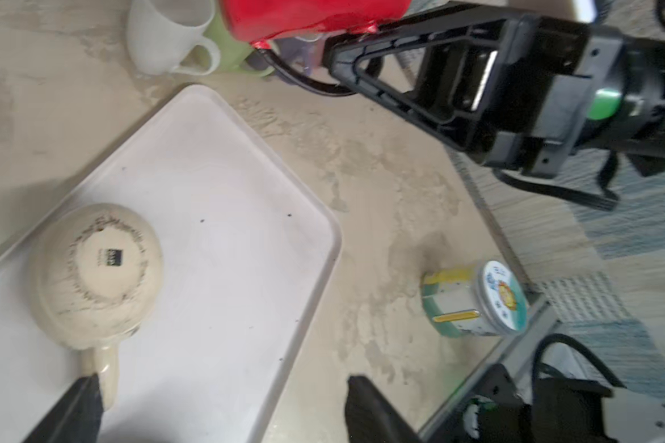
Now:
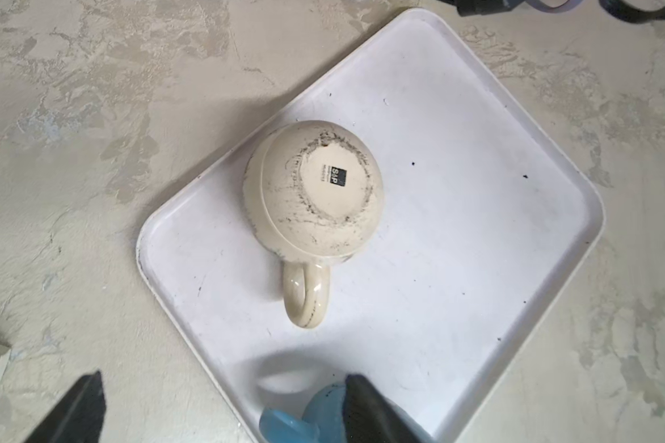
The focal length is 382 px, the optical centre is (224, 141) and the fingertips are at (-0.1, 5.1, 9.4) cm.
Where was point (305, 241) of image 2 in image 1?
[86, 328]
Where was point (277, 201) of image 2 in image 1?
[54, 294]
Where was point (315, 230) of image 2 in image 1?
[93, 315]
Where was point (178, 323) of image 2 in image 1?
out of view
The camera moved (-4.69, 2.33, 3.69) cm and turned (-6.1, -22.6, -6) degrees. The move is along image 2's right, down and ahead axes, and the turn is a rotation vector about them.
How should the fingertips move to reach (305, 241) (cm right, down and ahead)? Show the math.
Match in image 1: (86, 328)
Lens distortion: small
With the camera's turn undone = (86, 328) rotated by (6.1, 22.6, 6) degrees = (230, 263)
Disparity in x = 230 - 305 = -75 px
Pixels from centre = 230 - 224 = 6 px
Depth = (focal length * move right - pixels from centre * move ahead) / disparity = (382 * (-4.69) - 6 * 3.69) / (-75) = (-1791.58 - 22.14) / (-75) = -1813.72 / (-75) = 24.2 cm
Right of the camera ≈ 5.2 cm
Down from the camera ≈ 5.9 cm
Offset = (right, down, depth) - fingertips = (5.2, 5.9, 24.2) - (-0.1, 5.1, 9.4) = (5.3, 0.8, 14.8) cm
Between the fingers? no
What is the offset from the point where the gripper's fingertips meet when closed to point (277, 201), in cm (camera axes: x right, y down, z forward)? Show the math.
Match in image 1: (54, 294)
Lens distortion: small
With the camera's turn undone = (54, 294) rotated by (6.1, 22.6, 6) degrees = (206, 228)
Disparity in x = 206 - 277 = -71 px
Pixels from centre = 206 - 224 = -18 px
Depth = (focal length * move right - pixels from centre * move ahead) / disparity = (382 * (-4.69) - (-18) * 3.69) / (-71) = (-1791.58 - (-66.42)) / (-71) = -1725.16 / (-71) = 24.3 cm
Right of the camera ≈ 3.4 cm
Down from the camera ≈ 3.5 cm
Offset = (right, down, depth) - fingertips = (3.4, 3.5, 24.3) - (-0.1, 5.1, 9.4) = (3.5, -1.6, 14.9) cm
Between the fingers? no
